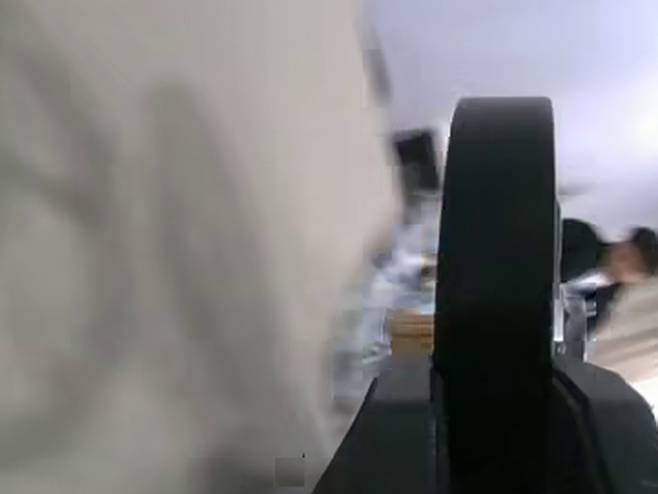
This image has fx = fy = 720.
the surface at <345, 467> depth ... 0.069 m
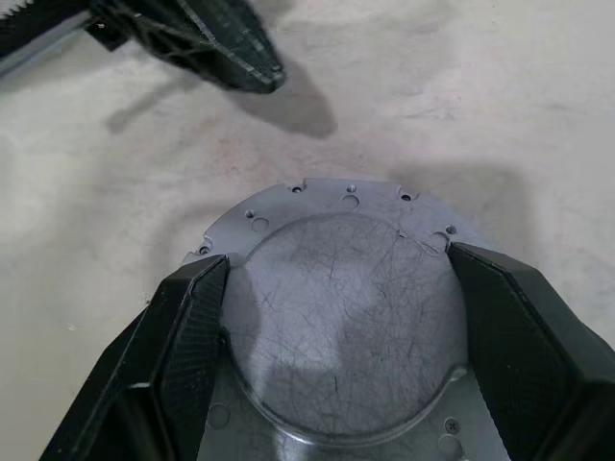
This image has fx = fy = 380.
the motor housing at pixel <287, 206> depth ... 0.115 m
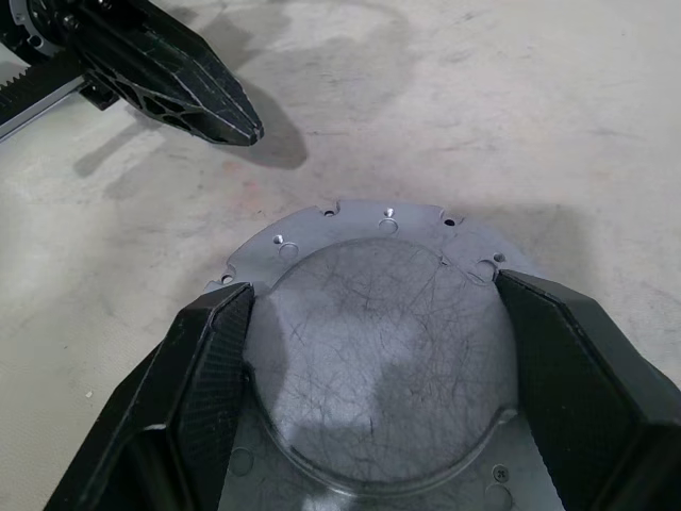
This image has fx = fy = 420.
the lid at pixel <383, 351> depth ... 0.092 m
